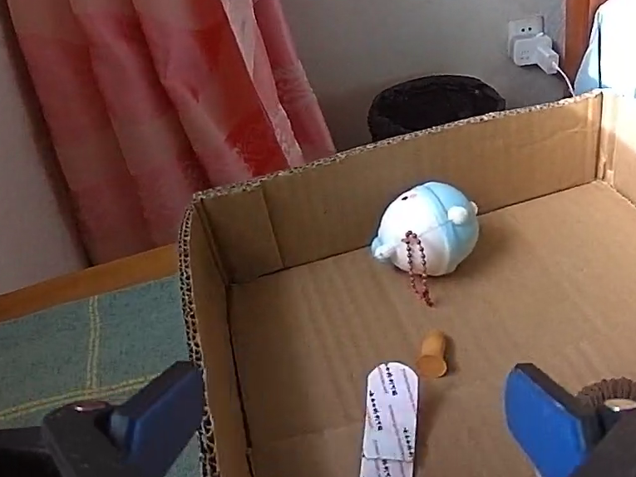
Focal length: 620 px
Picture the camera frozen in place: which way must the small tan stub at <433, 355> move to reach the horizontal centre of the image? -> left
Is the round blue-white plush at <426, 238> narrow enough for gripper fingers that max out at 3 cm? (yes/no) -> No.
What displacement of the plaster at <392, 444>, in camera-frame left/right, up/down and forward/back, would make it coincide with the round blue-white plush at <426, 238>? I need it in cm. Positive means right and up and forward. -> (1.9, 8.0, 5.7)
